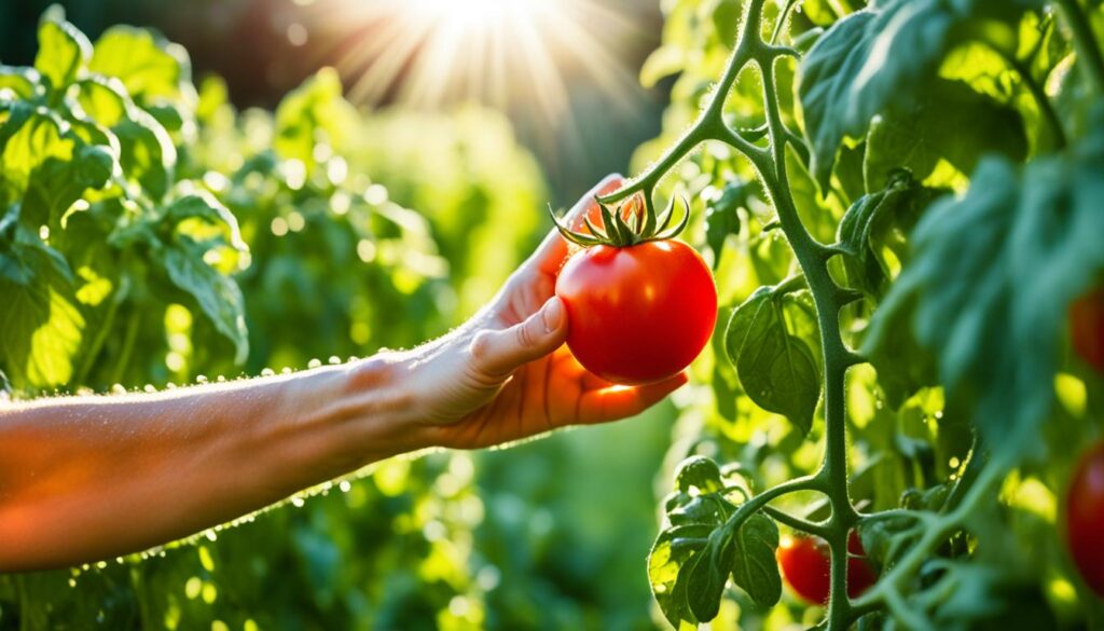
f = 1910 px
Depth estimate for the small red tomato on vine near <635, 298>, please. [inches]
34.6 inches.
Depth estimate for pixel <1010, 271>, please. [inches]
24.5 inches.
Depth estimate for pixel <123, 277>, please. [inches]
44.3 inches.
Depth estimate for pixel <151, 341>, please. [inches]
49.4 inches.
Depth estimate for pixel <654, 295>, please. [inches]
34.7 inches.
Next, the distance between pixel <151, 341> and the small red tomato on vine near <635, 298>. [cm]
48.3 centimeters.
